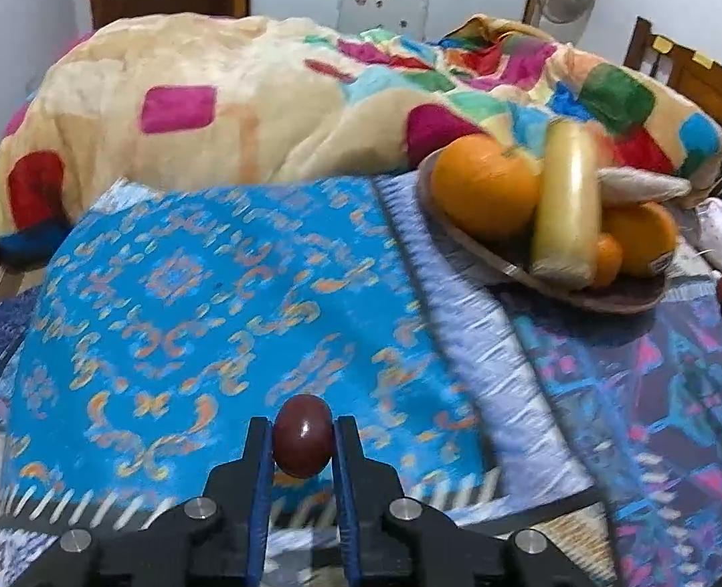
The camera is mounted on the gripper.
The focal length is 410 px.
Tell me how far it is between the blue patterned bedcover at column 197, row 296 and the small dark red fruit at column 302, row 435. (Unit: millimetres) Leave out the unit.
112
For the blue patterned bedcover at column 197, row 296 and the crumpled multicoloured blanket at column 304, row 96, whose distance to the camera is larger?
crumpled multicoloured blanket
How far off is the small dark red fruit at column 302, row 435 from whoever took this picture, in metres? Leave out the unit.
0.108
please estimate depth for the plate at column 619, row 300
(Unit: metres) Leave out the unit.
0.214
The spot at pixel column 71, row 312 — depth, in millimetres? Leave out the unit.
170
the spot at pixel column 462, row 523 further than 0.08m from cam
yes
